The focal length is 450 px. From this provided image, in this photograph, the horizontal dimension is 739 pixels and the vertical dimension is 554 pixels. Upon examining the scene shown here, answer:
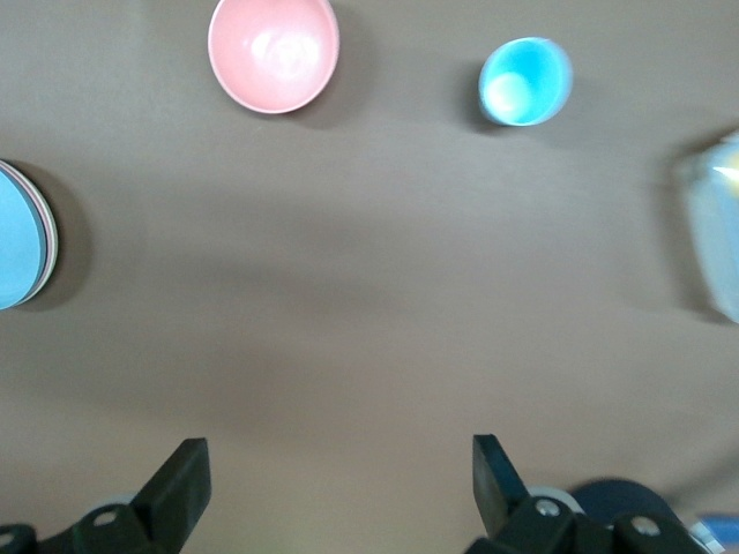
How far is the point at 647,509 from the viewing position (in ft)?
1.69

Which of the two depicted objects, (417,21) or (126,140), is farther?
(126,140)

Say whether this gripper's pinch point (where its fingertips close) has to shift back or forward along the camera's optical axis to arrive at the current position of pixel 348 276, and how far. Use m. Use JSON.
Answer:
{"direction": "forward", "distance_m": 0.387}

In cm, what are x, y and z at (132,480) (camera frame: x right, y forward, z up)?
(-35.2, 64.8, -29.6)

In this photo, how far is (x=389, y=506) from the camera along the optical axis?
2.002 ft

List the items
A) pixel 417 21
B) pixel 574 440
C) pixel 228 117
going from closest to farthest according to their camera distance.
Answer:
pixel 417 21
pixel 228 117
pixel 574 440

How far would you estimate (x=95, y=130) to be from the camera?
1.800 feet

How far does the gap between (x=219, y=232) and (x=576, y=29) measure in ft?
1.53

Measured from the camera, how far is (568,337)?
538 millimetres

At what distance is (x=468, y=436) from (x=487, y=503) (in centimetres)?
47.8

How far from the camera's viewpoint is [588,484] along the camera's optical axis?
1.870 ft

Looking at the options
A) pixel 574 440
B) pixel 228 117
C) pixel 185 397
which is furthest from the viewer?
pixel 185 397

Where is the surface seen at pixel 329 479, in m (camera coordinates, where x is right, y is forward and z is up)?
(-0.059, 0.612, -0.276)

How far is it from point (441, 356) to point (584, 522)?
1.502ft

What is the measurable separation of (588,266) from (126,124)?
1.905 feet

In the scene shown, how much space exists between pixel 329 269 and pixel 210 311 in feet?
0.55

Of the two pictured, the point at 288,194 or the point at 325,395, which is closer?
the point at 288,194

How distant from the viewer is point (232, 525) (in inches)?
25.35

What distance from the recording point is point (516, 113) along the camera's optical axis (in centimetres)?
48.1

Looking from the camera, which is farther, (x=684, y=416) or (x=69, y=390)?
(x=69, y=390)

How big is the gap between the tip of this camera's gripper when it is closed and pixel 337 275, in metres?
0.40

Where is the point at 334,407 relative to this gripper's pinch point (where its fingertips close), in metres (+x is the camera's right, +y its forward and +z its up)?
(-0.039, 0.425, -0.111)

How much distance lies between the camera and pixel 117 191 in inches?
22.09

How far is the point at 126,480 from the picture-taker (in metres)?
0.65

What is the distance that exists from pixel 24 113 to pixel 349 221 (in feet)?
1.41

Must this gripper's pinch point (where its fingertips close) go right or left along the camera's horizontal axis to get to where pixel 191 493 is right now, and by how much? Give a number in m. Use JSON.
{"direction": "left", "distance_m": 0.043}

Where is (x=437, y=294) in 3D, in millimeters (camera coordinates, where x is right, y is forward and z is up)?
(78, 543, -19)
